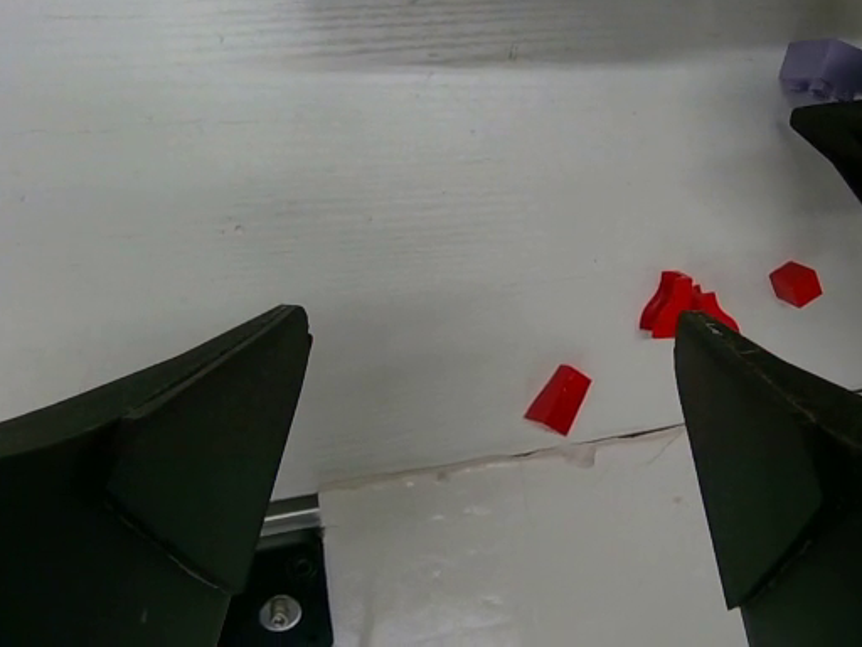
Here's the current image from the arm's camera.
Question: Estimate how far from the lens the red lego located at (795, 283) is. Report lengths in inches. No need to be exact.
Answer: 14 inches.

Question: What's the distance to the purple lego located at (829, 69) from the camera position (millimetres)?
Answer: 314 millimetres.

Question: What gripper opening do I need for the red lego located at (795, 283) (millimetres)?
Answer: 24 millimetres.

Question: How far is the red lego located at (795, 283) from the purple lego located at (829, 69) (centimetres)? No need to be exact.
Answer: 11 centimetres.

